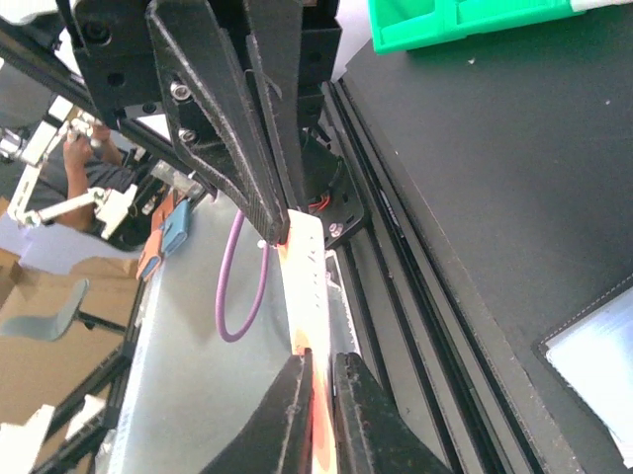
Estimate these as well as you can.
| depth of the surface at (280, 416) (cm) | 6 |
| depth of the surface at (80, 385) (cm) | 72 |
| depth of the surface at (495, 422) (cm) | 21 |
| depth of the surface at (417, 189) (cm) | 35 |
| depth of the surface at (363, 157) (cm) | 44 |
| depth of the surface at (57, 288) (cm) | 309 |
